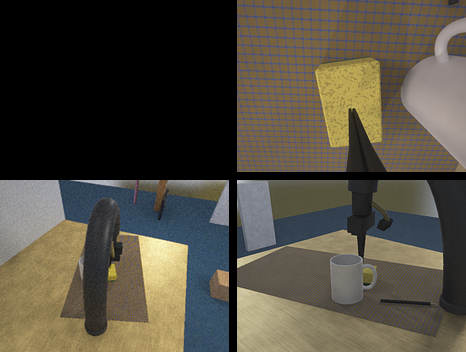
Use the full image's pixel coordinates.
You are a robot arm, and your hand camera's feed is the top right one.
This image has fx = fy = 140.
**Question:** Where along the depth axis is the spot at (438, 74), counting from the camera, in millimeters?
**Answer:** 130mm

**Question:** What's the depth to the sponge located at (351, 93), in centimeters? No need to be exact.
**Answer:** 13cm

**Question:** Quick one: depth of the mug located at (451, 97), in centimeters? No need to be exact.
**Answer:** 11cm

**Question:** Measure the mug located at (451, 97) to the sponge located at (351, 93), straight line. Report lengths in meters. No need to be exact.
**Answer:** 0.08m

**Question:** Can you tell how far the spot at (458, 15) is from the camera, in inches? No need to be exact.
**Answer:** 6in

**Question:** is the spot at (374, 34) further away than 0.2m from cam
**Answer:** Nope

